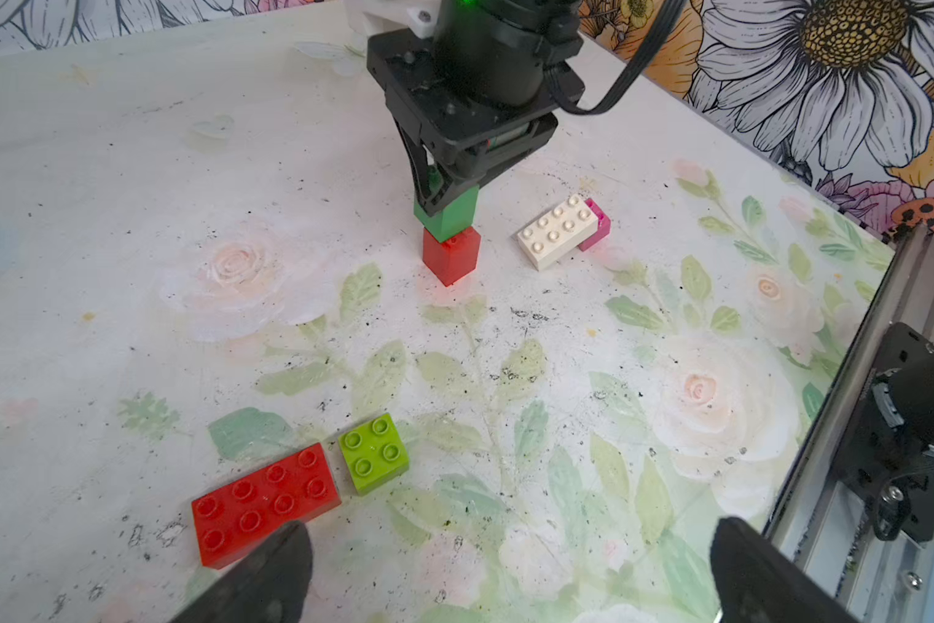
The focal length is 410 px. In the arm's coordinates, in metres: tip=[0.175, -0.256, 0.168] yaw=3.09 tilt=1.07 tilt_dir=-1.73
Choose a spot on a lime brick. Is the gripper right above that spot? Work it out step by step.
Lime brick: at (374, 444)
Going straight down, the gripper lands at: (464, 582)
Gap right in the image ≈ -0.056 m
Gap up in the image ≈ 0.062 m
Image right, in the arm's axes = (cos(yaw), sin(yaw)) = (cos(3.09), sin(3.09)) = (-0.999, 0.052)
Image up, in the arm's axes = (-sin(yaw), cos(yaw)) = (-0.052, -0.999)
Move = gap right × image right + gap up × image up = -0.056 × (-0.999, 0.052) + 0.062 × (-0.052, -0.999) = (0.053, -0.065) m
Target = tip + move = (0.175, -0.256) + (0.053, -0.065) = (0.228, -0.321) m
Distance to move = √(0.053² + (-0.065)²) = 0.084 m
Lined up (within 0.02 m)? 0.084 ≥ 0.02, so no
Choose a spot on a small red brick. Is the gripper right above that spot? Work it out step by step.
Small red brick: at (450, 258)
Going straight down, the gripper lands at: (464, 582)
Gap right in the image ≈ -0.025 m
Gap up in the image ≈ 0.191 m
Image right, in the arm's axes = (cos(yaw), sin(yaw)) = (cos(3.09), sin(3.09)) = (-0.999, 0.052)
Image up, in the arm's axes = (-sin(yaw), cos(yaw)) = (-0.052, -0.999)
Move = gap right × image right + gap up × image up = -0.025 × (-0.999, 0.052) + 0.191 × (-0.052, -0.999) = (0.015, -0.192) m
Target = tip + move = (0.175, -0.256) + (0.015, -0.192) = (0.190, -0.448) m
Distance to move = √(0.015² + (-0.192)²) = 0.193 m
Lined up (within 0.02 m)? 0.193 ≥ 0.02, so no
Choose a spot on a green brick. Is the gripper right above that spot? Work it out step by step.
Green brick: at (448, 217)
Going straight down, the gripper lands at: (464, 582)
Gap right in the image ≈ -0.028 m
Gap up in the image ≈ 0.199 m
Image right, in the arm's axes = (cos(yaw), sin(yaw)) = (cos(3.09), sin(3.09)) = (-0.999, 0.052)
Image up, in the arm's axes = (-sin(yaw), cos(yaw)) = (-0.052, -0.999)
Move = gap right × image right + gap up × image up = -0.028 × (-0.999, 0.052) + 0.199 × (-0.052, -0.999) = (0.018, -0.200) m
Target = tip + move = (0.175, -0.256) + (0.018, -0.200) = (0.193, -0.456) m
Distance to move = √(0.018² + (-0.200)²) = 0.201 m
Lined up (within 0.02 m)? 0.201 ≥ 0.02, so no
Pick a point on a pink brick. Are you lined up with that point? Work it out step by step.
Pink brick: at (597, 221)
Going straight down, the gripper lands at: (464, 582)
Gap right in the image ≈ 0.095 m
Gap up in the image ≈ 0.245 m
Image right, in the arm's axes = (cos(yaw), sin(yaw)) = (cos(3.09), sin(3.09)) = (-0.999, 0.052)
Image up, in the arm's axes = (-sin(yaw), cos(yaw)) = (-0.052, -0.999)
Move = gap right × image right + gap up × image up = 0.095 × (-0.999, 0.052) + 0.245 × (-0.052, -0.999) = (-0.108, -0.240) m
Target = tip + move = (0.175, -0.256) + (-0.108, -0.240) = (0.067, -0.496) m
Distance to move = √((-0.108)² + (-0.240)²) = 0.263 m
Lined up (within 0.02 m)? 0.263 ≥ 0.02, so no
